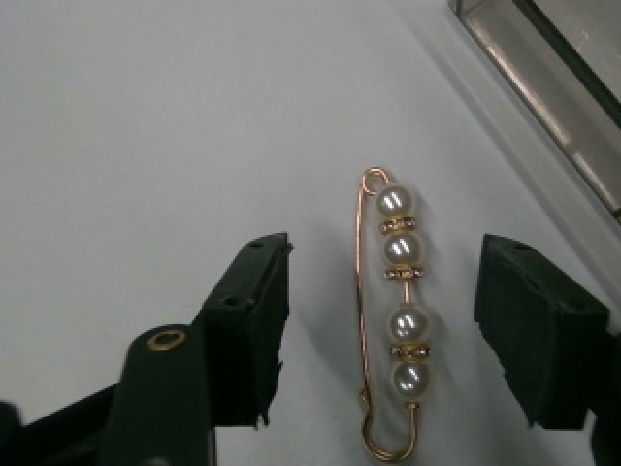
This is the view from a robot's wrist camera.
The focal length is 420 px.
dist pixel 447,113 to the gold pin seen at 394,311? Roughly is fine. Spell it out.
Fifty-nine millimetres.
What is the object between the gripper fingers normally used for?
Fastening or decorating clothing
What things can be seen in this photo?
A beaded safety pin, black gripper fingers, a clear-sided object
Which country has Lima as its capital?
Peru
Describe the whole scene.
A gold-coloured safety pin decorated with pearl-like beads and sparkly spacers lies on a plain, pale surface. Two black gripper fingers sit on either side of it. Part of a clear-sided object with straight edges shows in the top right corner.
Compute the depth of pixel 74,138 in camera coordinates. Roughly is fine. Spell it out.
One hundred fifty-one millimetres.
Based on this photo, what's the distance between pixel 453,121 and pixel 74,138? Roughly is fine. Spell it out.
One hundred twenty-six millimetres.
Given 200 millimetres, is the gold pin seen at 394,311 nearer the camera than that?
Yes.
